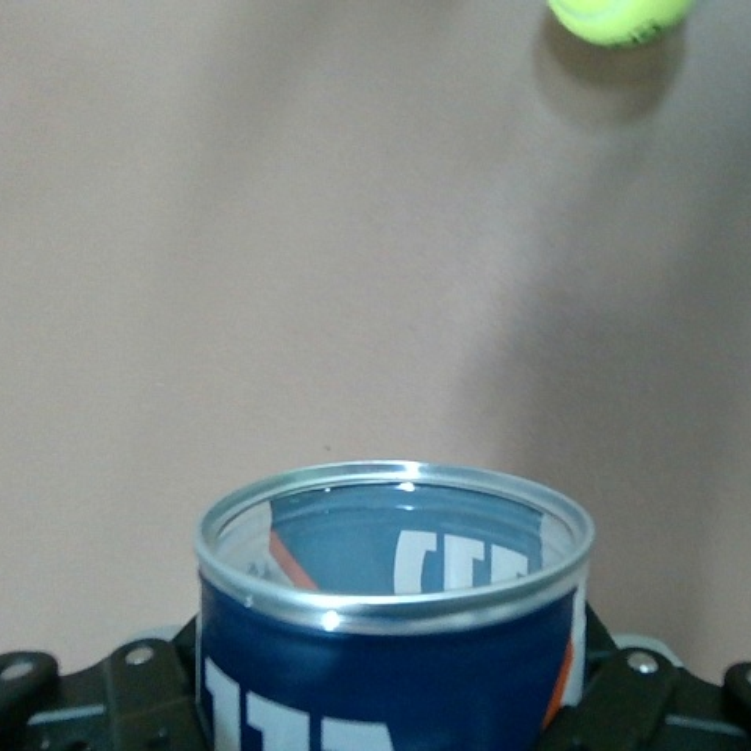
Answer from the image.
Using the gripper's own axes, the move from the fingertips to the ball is 76 mm right, 199 mm up and 102 mm forward.
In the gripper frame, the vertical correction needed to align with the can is 38 mm up.
